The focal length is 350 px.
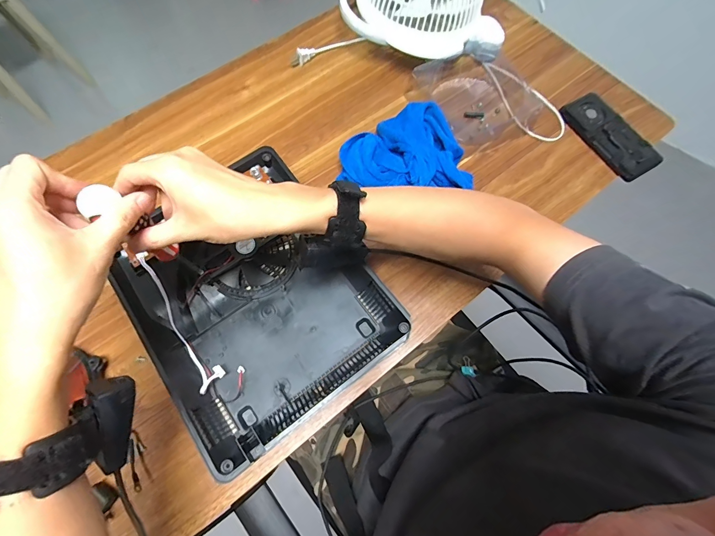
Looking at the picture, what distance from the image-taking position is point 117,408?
0.904 feet

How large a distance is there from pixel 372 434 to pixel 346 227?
354 mm

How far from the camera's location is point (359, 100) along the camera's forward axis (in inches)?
24.29

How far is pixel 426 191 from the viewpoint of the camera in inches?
13.38

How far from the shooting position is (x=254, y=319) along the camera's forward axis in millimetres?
458

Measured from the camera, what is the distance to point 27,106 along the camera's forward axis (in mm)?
1509

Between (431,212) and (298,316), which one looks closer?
(431,212)

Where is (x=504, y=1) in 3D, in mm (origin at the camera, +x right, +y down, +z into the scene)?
(313, -568, 739)

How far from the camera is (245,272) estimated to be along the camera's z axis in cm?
46.4

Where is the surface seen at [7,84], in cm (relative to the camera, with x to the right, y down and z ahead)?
(-140.5, -73.7, 139.3)

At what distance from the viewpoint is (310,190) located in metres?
0.315

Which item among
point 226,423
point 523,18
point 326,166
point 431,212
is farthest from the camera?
point 523,18

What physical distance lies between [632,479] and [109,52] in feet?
7.655

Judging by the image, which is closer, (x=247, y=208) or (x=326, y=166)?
(x=247, y=208)

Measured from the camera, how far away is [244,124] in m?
0.598

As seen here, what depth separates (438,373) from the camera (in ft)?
1.894

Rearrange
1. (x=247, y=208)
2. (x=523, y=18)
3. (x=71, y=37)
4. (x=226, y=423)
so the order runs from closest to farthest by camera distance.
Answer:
(x=247, y=208), (x=226, y=423), (x=523, y=18), (x=71, y=37)

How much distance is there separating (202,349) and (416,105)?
0.474 m

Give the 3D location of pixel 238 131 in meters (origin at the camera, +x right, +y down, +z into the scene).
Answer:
(-0.203, -0.231, 0.590)

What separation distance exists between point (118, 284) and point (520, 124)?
25.92 inches

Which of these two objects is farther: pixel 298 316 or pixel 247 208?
pixel 298 316

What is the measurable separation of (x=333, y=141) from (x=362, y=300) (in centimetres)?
28.3

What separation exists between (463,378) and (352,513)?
253mm
